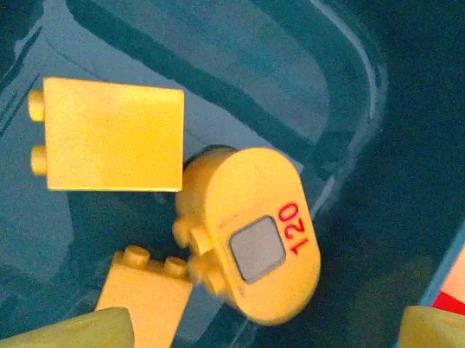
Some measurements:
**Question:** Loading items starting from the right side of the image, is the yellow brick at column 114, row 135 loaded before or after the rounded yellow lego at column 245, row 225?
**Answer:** after

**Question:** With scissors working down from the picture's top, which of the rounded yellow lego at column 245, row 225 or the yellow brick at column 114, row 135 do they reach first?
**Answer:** the yellow brick

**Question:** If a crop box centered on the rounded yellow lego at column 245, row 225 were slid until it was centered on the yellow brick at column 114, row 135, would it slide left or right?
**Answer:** left

